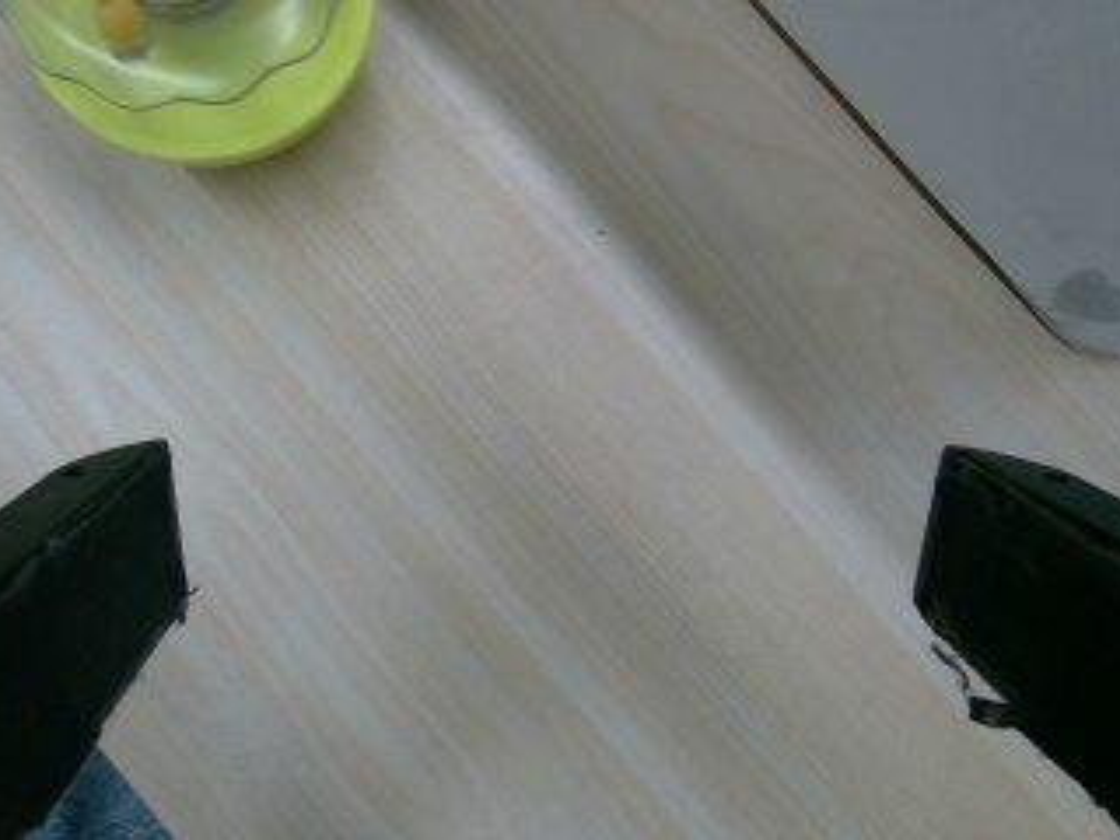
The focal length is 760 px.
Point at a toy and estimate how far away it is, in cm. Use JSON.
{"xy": [194, 71], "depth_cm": 17.1}
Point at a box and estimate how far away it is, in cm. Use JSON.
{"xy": [1034, 159], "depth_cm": 18.2}
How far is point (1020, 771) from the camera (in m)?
0.211
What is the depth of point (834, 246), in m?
0.221
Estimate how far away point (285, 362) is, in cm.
21.6
